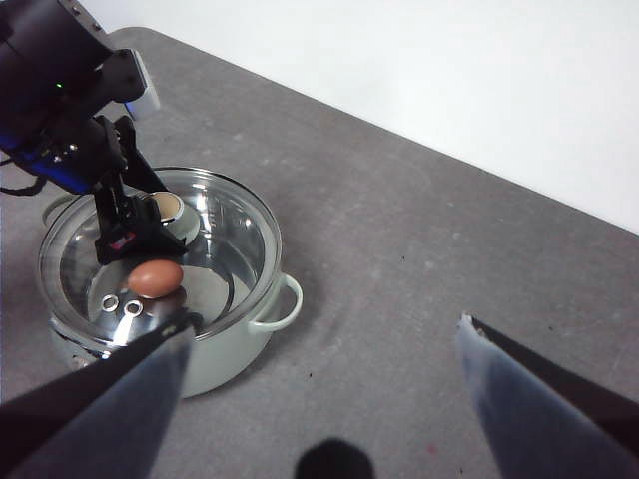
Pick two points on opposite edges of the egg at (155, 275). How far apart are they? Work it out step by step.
True size ≈ 3.9 cm
Edge pixels: (155, 259), (155, 297)
Size in pixels = 297 - 259 = 38 px
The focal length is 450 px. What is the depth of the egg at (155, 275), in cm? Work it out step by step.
Distance = focal length · true size / size in pixels = 450 · 3.9 / 38 = 46.2 cm
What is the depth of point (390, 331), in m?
0.600
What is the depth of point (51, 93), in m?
0.306
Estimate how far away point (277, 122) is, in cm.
86.3
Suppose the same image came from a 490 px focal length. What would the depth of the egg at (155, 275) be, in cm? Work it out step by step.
Distance = focal length · true size / size in pixels = 490 · 3.9 / 38 = 50.3 cm
